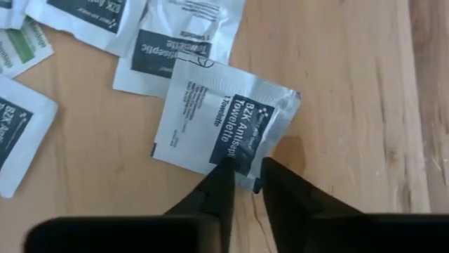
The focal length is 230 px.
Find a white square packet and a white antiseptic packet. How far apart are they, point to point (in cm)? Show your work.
White square packet: pixel (25, 46), depth ≈ 9.1 cm
White antiseptic packet: pixel (29, 109), depth ≈ 9.2 cm
Difference across the image ≈ 2.5 cm
Depth difference = 9.2 - 9.1 = 0.1 cm
Distance = √(difference across the image² + depth difference²) = √(2.5² + 0.1²) = 2.5 cm
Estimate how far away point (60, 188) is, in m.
0.088
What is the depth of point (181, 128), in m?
0.088
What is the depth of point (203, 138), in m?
0.090
